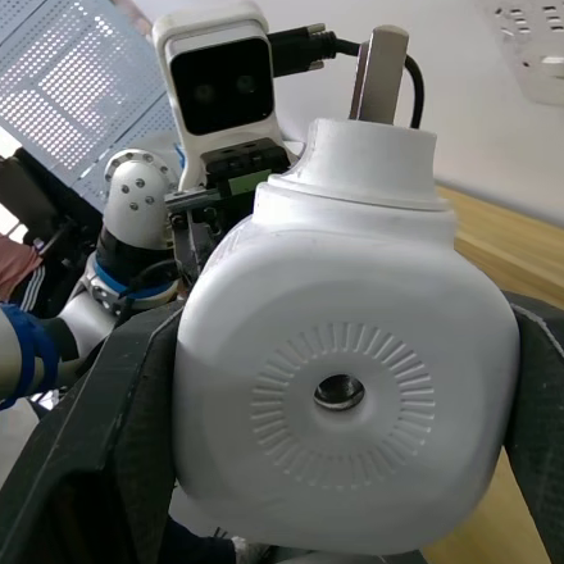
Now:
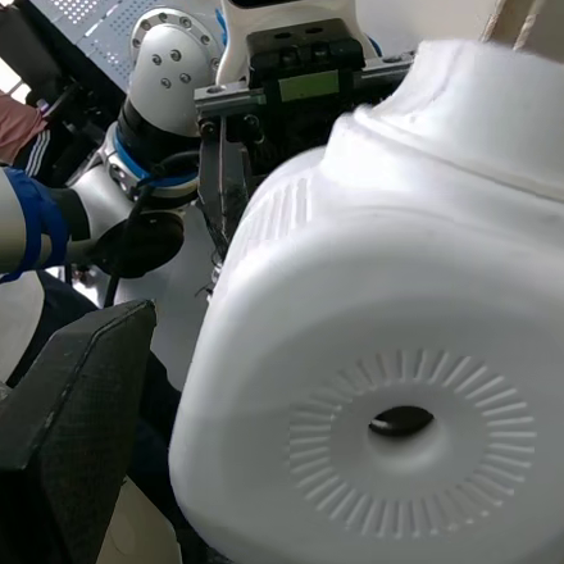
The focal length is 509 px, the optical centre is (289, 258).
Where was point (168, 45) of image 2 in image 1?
[134, 176]
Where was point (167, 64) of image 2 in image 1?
[133, 191]
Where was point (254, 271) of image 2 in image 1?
moved
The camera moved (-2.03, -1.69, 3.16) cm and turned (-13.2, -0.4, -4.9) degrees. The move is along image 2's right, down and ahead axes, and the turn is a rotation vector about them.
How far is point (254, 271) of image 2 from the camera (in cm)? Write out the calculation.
In image 1: it moved, so can't triangulate
Depth ≈ 6.4 cm
